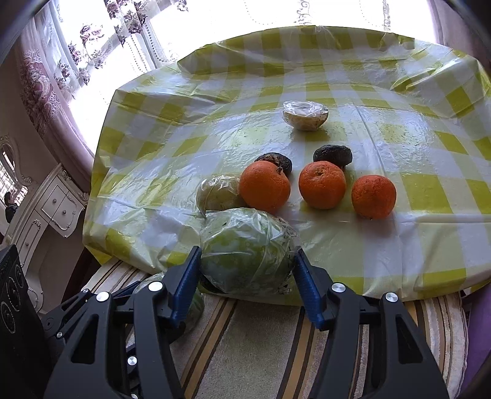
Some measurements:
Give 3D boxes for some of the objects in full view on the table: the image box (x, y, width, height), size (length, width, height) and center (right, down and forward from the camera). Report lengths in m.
1. orange fruit: [351, 175, 45, 44], [0.037, 0.023, 0.035], [0.099, 0.002, 0.124] m
2. orange fruit: [299, 161, 47, 48], [0.037, 0.029, 0.033], [0.064, -0.008, 0.149] m

